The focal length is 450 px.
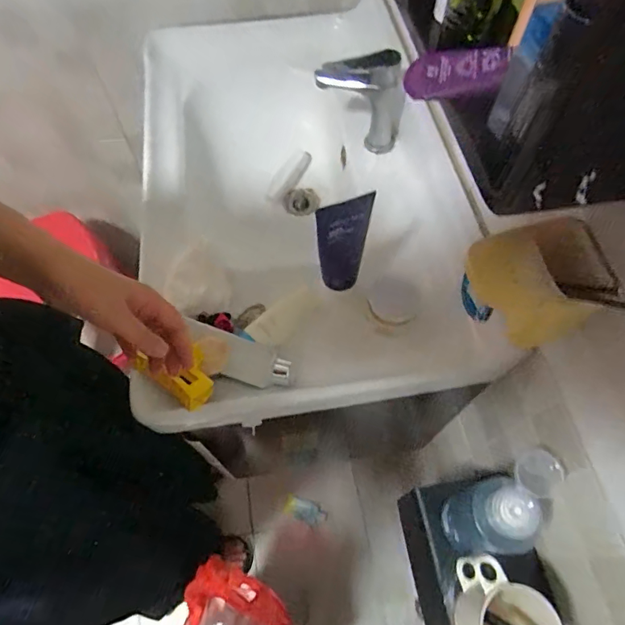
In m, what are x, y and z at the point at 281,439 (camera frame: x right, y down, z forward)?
(-0.084, 0.347, 1.220)

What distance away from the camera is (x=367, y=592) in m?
1.116

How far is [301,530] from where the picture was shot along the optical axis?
119.7 cm

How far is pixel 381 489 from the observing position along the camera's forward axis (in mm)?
1142

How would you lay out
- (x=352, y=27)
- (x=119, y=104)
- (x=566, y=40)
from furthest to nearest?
(x=119, y=104) → (x=352, y=27) → (x=566, y=40)

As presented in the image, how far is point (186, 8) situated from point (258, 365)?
795 mm

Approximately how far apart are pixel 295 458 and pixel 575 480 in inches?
32.92

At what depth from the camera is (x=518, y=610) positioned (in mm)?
506

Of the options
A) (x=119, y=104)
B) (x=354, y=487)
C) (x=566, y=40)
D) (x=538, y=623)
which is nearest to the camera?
(x=566, y=40)

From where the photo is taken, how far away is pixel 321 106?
0.900 m

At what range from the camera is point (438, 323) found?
22.85 inches

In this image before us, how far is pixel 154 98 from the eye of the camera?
84.6cm

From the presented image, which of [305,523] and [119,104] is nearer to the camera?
[119,104]

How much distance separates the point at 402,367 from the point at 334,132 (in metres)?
0.544

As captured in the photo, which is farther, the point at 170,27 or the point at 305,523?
the point at 305,523

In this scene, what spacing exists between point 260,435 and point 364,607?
1.608 ft

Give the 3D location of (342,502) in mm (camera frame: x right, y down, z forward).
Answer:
(80, 502, 1184)

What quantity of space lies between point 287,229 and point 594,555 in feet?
2.250

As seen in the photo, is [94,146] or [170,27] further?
[94,146]

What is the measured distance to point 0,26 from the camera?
2.887 feet

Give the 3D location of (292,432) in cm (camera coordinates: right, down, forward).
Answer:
(-5.5, 32.3, 120.8)

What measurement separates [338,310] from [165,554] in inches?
35.28

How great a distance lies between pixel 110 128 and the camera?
41.74 inches
